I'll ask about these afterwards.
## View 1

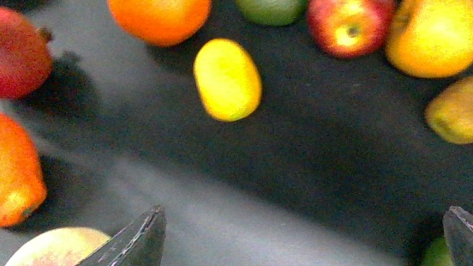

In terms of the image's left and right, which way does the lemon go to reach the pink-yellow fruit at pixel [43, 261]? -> left
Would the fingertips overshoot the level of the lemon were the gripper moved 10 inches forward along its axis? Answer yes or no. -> yes
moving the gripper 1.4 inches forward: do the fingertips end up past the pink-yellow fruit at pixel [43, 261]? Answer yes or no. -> no
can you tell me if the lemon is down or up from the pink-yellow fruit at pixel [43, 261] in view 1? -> up
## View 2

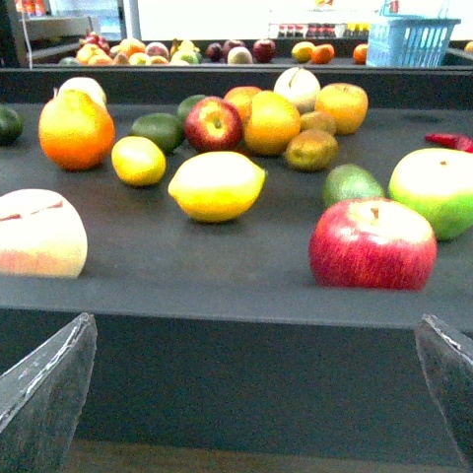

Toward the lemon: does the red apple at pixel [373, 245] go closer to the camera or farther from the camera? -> farther
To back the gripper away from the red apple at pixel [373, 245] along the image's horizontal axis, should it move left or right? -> left
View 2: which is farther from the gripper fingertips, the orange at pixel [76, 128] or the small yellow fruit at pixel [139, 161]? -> orange
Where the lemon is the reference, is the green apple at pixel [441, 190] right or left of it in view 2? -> right
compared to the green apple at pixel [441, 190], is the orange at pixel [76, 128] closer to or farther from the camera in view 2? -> farther
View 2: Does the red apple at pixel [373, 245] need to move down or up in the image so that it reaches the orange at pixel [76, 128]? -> up
